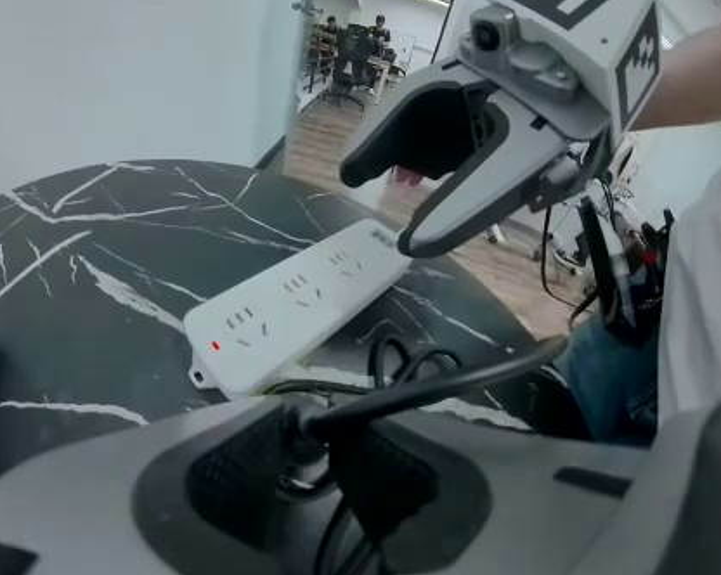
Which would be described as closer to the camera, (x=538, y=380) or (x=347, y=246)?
(x=347, y=246)

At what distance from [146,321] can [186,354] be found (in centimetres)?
3.8

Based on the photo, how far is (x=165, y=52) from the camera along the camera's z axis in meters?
0.402

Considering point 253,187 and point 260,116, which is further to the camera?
point 260,116

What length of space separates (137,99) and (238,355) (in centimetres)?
72.5

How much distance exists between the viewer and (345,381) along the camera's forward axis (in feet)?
0.526

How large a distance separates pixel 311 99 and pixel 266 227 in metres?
3.531

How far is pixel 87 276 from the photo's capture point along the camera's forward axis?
0.422ft

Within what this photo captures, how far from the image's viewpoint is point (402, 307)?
0.216m

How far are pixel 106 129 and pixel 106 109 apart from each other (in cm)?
4.3

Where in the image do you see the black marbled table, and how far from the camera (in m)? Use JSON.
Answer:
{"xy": [94, 219], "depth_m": 0.159}

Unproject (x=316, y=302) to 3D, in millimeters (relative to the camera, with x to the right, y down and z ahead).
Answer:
(-26, 9, 154)

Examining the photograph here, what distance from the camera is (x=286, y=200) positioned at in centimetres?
26.1

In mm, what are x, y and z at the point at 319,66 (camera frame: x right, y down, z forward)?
(-431, -3106, 2942)

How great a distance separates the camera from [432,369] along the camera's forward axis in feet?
0.621

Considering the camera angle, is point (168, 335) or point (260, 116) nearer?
point (168, 335)

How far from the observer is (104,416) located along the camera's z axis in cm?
9.1

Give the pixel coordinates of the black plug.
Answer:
(300, 419)

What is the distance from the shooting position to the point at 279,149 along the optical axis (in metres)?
1.787
